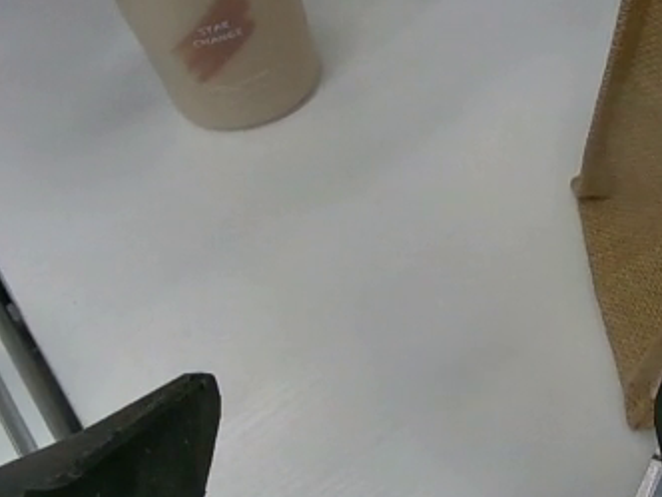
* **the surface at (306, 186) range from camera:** 45.0 centimeters
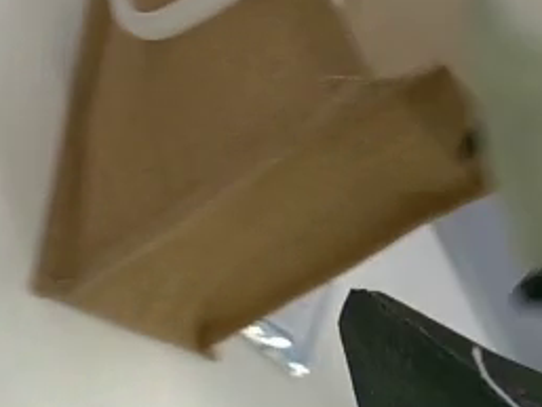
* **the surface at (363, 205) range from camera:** 44.5 centimeters
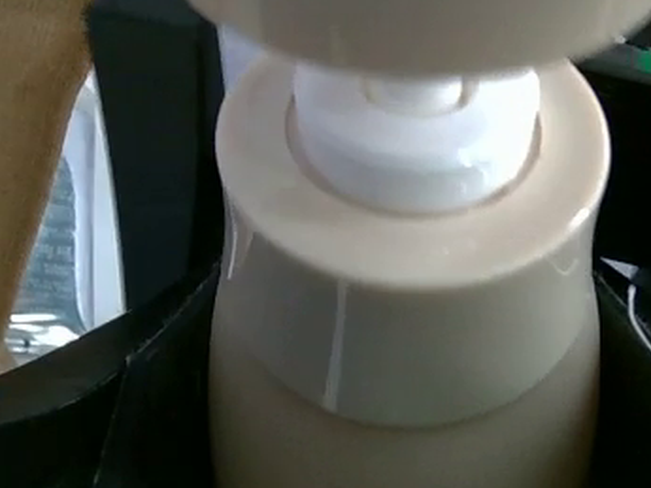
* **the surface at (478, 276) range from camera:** 7.1 centimeters
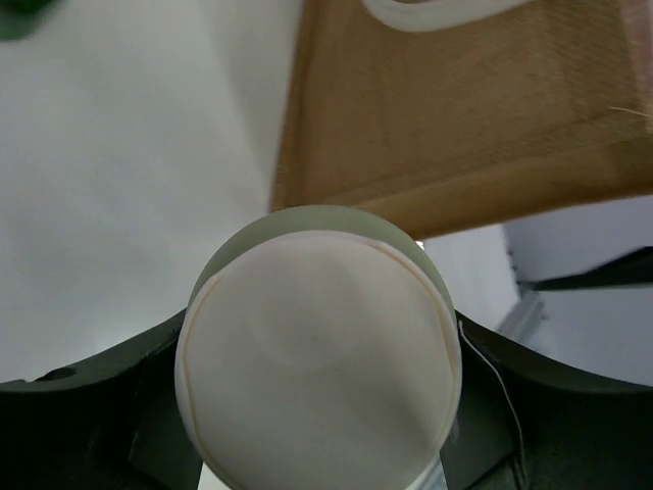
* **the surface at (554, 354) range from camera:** 79.7 centimeters
